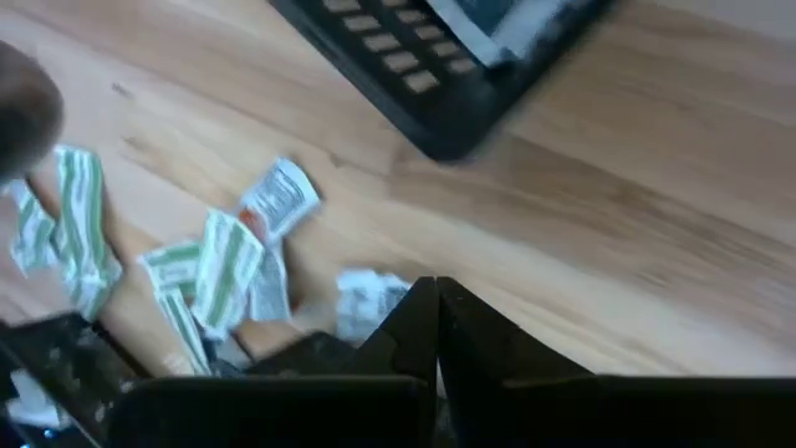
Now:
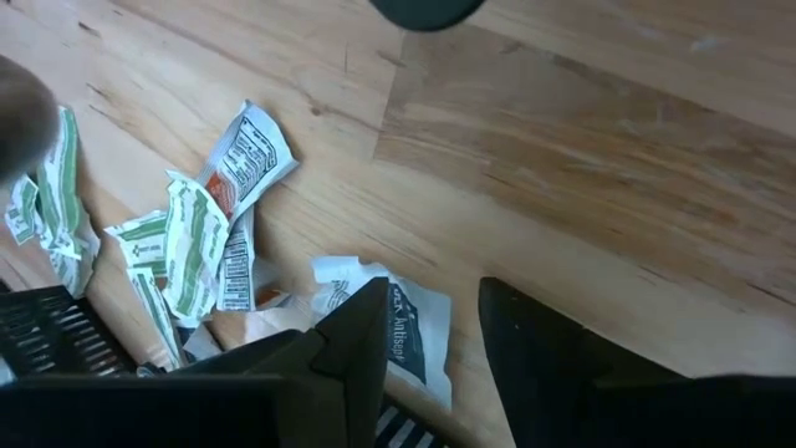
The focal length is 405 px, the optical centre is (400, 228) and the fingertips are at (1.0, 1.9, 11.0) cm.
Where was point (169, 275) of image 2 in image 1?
[199, 294]
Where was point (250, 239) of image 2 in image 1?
[281, 260]
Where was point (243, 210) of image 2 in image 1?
[274, 238]
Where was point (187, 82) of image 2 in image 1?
[221, 138]
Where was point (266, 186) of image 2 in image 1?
[295, 219]
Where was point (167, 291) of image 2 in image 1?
[196, 308]
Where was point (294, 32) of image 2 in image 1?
[319, 106]
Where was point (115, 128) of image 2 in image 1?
[145, 172]
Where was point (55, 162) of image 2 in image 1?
[82, 201]
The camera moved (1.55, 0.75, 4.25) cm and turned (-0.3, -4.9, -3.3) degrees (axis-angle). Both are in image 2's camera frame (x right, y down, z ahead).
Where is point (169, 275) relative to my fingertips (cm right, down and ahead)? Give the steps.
Same point in image 1: (199, 294)
Lens distortion: small
With the camera's turn undone = (199, 294) rotated by (0.3, 4.9, 3.3) degrees = (237, 279)
Shift in x = 237 - 169 = 68 px
Pixels from centre = 237 - 400 = -163 px
Depth = (focal length * move right - pixels from centre * move ahead) / shift = (405 * 1.55 - (-163) * 4.25) / 68 = (627.75 - (-692.75)) / 68 = 1320.5 / 68 = 19.4 cm
Right of the camera = (x - centre x) * depth / focal length = (169 - 400) * 19.4 / 405 = -11.1 cm
Down from the camera = (y - centre y) * depth / focal length = (275 - 228) * 19.4 / 405 = 2.3 cm
Offset = (right, down, depth) - fingertips = (-11.1, 2.3, 19.4) - (1.0, 1.9, 11.0) = (-12.1, 0.4, 8.4) cm
If I closed now, would that point be between the fingertips? no
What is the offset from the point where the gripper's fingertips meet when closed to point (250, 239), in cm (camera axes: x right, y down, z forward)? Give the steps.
Same point in image 1: (281, 260)
Lens distortion: small
With the camera's turn undone = (281, 260) rotated by (0.3, 4.9, 3.3) degrees = (316, 251)
Shift in x = 316 - 250 = 66 px
Pixels from centre = 316 - 400 = -84 px
Depth = (focal length * move right - pixels from centre * move ahead) / shift = (405 * 1.55 - (-84) * 4.25) / 66 = (627.75 - (-357)) / 66 = 984.75 / 66 = 14.9 cm
Right of the camera = (x - centre x) * depth / focal length = (250 - 400) * 14.9 / 405 = -5.5 cm
Down from the camera = (y - centre y) * depth / focal length = (239 - 228) * 14.9 / 405 = 0.4 cm
Offset = (right, down, depth) - fingertips = (-5.5, 0.4, 14.9) - (1.0, 1.9, 11.0) = (-6.5, -1.5, 3.9) cm
If I closed now, would that point be between the fingertips? no
